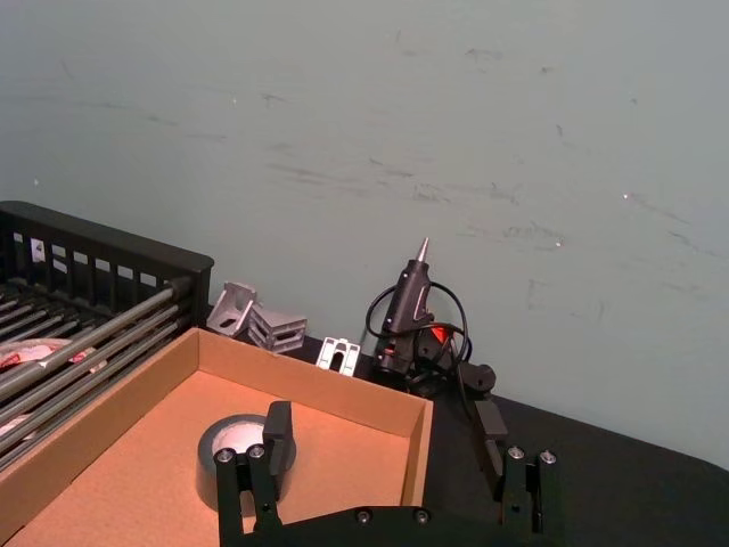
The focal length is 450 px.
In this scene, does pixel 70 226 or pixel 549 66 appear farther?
pixel 70 226

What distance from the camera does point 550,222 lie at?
37.7 cm

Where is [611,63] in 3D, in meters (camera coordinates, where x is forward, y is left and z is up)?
(0.331, -0.181, 0.162)

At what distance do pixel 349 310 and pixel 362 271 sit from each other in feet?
0.146

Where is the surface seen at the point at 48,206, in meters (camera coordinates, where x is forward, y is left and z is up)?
(0.513, 0.368, 0.085)

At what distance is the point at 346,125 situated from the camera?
39.4 centimetres

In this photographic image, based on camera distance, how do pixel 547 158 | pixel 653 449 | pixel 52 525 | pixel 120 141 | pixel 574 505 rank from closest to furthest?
1. pixel 52 525
2. pixel 574 505
3. pixel 547 158
4. pixel 653 449
5. pixel 120 141

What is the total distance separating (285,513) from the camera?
27.1 cm

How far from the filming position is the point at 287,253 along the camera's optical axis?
0.449 m

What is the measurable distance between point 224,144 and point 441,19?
8.79 inches

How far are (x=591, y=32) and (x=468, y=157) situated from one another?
124mm

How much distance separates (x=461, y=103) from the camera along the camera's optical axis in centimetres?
36.5

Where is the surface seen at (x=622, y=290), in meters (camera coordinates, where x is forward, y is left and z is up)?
(0.379, -0.217, -0.008)

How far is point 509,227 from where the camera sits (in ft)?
1.266

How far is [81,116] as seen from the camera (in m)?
0.464

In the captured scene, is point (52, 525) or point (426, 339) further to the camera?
point (426, 339)

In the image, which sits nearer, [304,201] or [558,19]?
[558,19]

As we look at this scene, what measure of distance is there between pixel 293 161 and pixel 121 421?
0.256 meters

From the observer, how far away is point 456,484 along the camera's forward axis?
0.318m

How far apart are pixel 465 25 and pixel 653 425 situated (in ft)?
1.265

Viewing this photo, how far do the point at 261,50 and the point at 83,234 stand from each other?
220 mm

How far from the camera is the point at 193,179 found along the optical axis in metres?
0.451

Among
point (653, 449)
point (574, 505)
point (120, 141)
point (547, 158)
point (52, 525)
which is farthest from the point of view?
point (120, 141)
